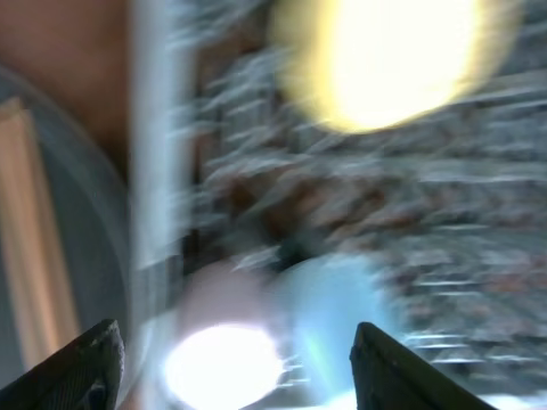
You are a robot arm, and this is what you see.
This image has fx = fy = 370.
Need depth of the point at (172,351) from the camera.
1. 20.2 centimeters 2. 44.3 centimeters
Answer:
1
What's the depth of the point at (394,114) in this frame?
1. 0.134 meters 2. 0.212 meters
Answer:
2
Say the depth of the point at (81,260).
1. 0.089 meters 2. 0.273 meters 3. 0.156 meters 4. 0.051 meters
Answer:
2
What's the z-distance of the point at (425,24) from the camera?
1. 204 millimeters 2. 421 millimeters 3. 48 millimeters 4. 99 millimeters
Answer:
1
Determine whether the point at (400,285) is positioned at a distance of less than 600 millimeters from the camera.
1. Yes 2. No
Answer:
1
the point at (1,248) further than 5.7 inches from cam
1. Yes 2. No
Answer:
1
